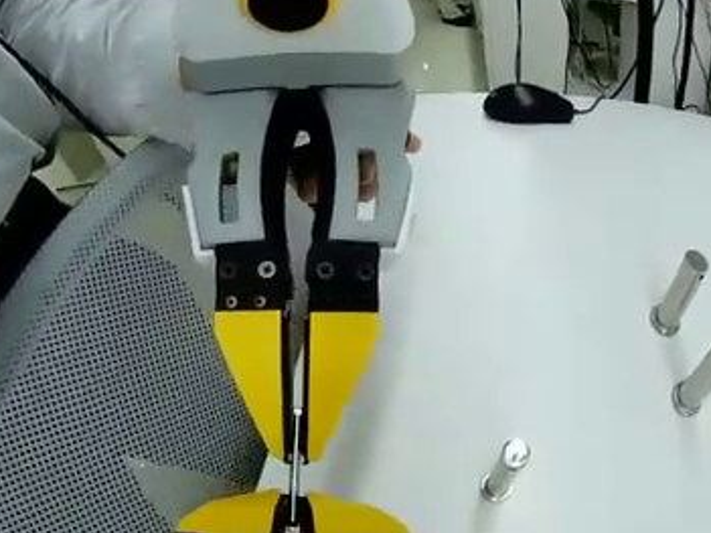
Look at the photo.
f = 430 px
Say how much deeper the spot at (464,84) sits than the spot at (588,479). approx. 201.3 cm
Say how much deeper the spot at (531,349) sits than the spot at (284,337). approx. 14.6 cm
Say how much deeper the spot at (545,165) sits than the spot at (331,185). approx. 26.0 cm
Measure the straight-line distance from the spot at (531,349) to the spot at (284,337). approx. 20.5 cm
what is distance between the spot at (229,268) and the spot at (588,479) approx. 22.6 cm
